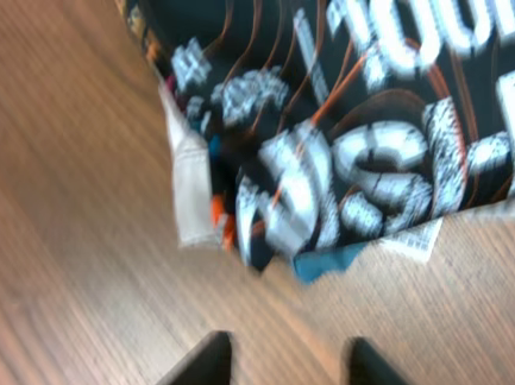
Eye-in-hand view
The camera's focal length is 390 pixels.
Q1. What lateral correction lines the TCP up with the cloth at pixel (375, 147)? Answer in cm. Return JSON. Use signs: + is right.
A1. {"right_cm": 3.1}

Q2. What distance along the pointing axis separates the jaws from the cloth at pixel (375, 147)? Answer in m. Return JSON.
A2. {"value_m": 0.068}

